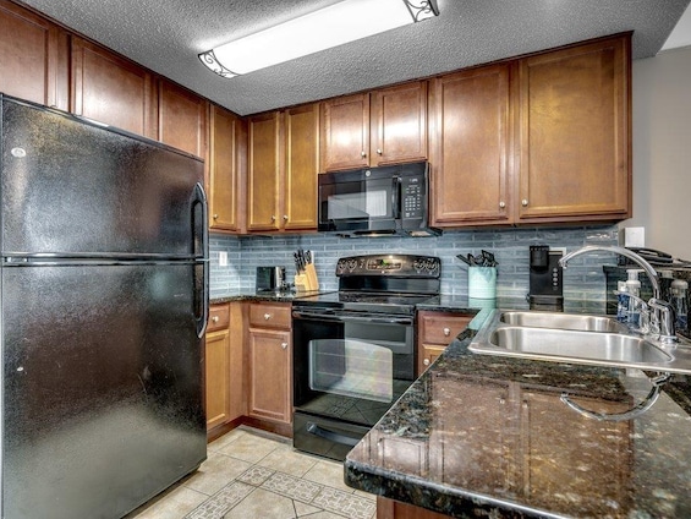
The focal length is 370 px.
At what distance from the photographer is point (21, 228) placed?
51.1 inches

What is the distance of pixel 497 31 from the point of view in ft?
5.72

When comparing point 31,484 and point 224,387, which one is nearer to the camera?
point 31,484

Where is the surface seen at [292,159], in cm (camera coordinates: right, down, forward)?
(-37, -71, 265)

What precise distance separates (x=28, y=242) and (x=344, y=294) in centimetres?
170

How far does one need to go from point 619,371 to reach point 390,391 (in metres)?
1.37

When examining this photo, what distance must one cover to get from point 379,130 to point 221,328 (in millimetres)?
1640

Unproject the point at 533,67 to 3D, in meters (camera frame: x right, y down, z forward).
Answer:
(1.03, -1.04, 1.94)

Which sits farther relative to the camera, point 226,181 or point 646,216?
point 226,181

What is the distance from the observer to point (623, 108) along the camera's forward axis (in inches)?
69.0

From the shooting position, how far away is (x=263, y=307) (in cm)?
250

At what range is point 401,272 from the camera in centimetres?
253

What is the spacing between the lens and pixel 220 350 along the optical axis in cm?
243

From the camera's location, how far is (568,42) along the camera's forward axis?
5.99 ft

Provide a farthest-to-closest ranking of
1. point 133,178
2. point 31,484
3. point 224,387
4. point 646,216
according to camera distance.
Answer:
point 224,387, point 646,216, point 133,178, point 31,484

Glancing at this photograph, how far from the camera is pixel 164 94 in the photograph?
2272mm

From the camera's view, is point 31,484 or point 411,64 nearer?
point 31,484

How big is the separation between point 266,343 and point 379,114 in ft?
5.50

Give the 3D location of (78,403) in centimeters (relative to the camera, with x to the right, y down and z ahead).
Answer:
(-101, 55, 145)

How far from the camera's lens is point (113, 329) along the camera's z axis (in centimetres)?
156

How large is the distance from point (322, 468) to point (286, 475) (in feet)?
0.66

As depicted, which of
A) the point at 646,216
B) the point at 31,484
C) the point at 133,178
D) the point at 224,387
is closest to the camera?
the point at 31,484

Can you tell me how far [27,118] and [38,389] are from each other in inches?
37.0
